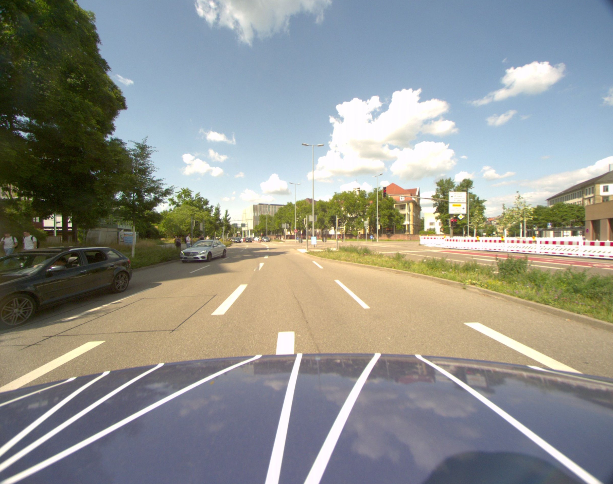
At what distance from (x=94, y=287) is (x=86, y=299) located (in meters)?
0.32

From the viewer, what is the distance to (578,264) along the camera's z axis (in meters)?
11.7

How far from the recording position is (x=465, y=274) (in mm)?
7805

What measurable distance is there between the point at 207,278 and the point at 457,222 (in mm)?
85837

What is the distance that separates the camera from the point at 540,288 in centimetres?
574

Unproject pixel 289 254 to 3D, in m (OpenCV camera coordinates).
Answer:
(-1.49, 1.08, 20.41)

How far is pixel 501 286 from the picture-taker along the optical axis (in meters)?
6.95

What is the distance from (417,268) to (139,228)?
50.2 meters

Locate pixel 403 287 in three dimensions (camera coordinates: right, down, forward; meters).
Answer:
(2.91, 1.36, 7.06)

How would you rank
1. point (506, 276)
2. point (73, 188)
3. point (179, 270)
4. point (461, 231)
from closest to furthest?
point (506, 276) → point (179, 270) → point (73, 188) → point (461, 231)

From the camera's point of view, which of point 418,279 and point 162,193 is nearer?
point 418,279

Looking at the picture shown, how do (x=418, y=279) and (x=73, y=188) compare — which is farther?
(x=73, y=188)

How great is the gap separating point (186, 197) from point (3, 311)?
67.9m

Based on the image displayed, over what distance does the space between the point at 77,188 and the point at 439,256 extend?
25342mm

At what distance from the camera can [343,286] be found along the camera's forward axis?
7.35 meters

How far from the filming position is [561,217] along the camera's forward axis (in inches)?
3203

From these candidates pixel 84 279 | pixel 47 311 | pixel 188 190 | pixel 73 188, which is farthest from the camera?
pixel 188 190

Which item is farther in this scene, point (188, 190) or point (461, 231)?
point (461, 231)

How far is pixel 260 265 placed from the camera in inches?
515

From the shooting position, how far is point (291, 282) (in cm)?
827

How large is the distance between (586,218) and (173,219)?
198 feet

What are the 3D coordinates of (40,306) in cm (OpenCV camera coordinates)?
(-547, 133, 462)

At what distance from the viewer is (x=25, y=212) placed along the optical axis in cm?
3739
